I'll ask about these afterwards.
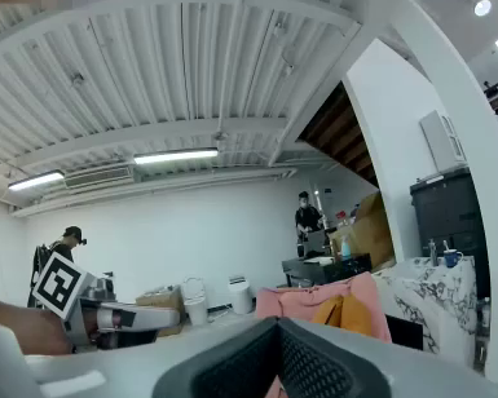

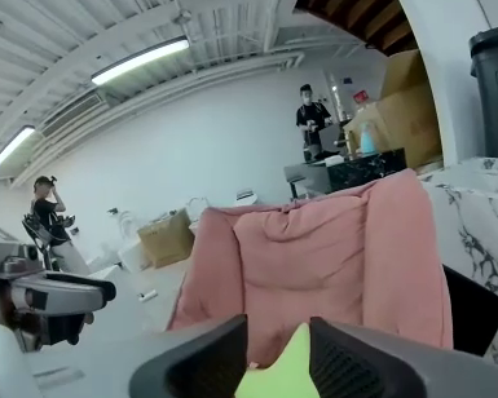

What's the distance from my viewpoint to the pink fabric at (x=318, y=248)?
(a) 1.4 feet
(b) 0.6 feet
a
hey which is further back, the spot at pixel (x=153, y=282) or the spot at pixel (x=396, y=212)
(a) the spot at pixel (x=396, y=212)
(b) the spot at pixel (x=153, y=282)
b
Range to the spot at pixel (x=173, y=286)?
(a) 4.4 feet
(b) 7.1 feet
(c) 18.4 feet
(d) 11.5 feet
b
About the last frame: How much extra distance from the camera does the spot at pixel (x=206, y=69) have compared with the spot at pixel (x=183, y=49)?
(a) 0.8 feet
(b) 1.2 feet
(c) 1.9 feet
c
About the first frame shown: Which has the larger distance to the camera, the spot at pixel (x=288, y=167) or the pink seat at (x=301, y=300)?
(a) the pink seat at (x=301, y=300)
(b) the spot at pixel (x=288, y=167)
b
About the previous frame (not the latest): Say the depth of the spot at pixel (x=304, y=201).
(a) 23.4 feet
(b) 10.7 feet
b
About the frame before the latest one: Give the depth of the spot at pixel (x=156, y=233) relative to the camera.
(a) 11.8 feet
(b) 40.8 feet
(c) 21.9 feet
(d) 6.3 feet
a
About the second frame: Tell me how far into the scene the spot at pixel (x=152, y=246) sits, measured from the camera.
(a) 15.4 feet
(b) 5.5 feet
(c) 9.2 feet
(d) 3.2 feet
c
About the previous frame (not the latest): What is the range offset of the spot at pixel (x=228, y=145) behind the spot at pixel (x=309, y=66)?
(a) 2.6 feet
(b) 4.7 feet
b
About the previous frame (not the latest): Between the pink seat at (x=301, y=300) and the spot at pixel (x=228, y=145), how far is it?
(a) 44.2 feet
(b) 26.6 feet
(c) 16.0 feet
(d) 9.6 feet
d
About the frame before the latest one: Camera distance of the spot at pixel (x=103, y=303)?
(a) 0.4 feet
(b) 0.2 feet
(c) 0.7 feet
c
